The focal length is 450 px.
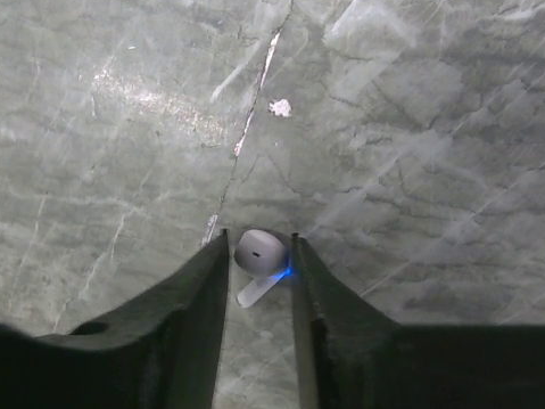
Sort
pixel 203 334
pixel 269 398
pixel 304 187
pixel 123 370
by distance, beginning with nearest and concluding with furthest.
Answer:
pixel 123 370
pixel 203 334
pixel 304 187
pixel 269 398

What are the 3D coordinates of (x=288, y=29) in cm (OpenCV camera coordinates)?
(0.5, -5.1, 13.0)

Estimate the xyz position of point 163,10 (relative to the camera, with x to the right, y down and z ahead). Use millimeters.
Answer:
(-34, -60, 136)

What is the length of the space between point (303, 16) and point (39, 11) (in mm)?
89

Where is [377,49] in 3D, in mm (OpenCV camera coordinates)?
(30, -44, 126)

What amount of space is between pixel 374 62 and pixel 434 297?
78 millimetres

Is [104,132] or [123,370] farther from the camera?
[104,132]

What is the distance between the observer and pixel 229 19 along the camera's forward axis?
133mm

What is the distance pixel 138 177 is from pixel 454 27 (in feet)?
0.37

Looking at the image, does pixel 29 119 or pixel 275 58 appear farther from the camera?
pixel 29 119

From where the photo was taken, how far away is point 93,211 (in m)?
0.17

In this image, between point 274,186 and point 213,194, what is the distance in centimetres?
2.2

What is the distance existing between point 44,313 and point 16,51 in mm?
108

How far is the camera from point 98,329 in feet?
0.24

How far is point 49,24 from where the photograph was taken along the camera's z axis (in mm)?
147

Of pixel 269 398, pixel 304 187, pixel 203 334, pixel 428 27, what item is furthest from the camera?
pixel 269 398

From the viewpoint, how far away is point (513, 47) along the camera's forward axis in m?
0.12

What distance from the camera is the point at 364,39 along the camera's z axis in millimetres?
126

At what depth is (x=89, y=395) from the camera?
50mm

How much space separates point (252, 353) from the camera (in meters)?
0.17

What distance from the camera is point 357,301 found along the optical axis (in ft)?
0.30

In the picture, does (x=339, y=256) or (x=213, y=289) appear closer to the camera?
(x=213, y=289)
